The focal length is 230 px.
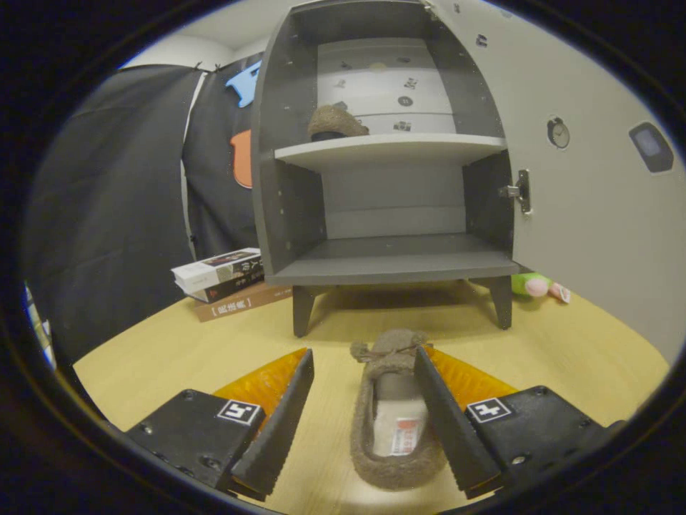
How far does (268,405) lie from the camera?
0.259 feet

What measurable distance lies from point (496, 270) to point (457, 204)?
30.1cm

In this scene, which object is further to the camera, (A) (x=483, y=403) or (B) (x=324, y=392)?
(B) (x=324, y=392)

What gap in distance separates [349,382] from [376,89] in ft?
2.384

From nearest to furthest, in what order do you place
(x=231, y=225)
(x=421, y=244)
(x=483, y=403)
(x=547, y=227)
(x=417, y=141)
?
(x=483, y=403) < (x=547, y=227) < (x=417, y=141) < (x=421, y=244) < (x=231, y=225)

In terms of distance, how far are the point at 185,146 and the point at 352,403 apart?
1249 millimetres

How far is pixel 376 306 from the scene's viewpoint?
45.0 centimetres

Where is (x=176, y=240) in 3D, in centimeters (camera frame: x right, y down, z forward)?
(-71.3, -8.4, 78.4)

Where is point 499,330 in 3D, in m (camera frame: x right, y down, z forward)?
(0.244, 0.131, 0.282)

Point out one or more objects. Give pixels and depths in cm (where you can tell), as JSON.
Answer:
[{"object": "cabinet door", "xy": [595, 179]}, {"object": "bench", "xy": [181, 357], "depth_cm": 29.9}]

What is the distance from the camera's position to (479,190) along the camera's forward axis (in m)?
0.388

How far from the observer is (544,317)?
0.273m

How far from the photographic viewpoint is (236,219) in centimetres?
84.6

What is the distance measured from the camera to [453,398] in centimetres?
7.6

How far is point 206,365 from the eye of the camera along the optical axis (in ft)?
0.946

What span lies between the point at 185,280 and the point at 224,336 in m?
0.156

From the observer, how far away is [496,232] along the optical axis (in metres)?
0.338

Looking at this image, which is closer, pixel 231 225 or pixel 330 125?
pixel 330 125
